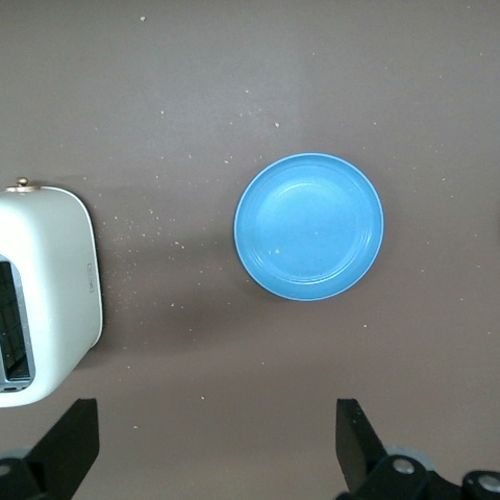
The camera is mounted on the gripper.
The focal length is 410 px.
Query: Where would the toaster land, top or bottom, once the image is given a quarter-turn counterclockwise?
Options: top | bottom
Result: bottom
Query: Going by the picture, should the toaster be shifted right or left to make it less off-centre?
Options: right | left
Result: right
